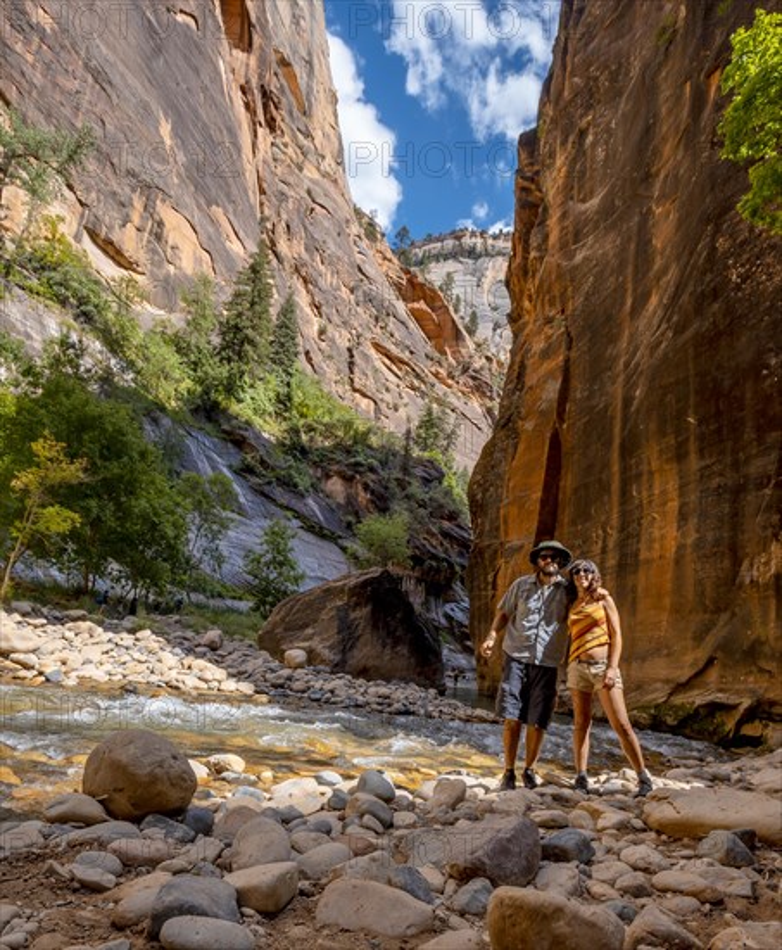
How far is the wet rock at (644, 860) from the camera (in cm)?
313.0
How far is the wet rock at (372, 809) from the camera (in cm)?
389.6
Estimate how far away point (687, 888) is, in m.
2.73
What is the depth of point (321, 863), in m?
2.98
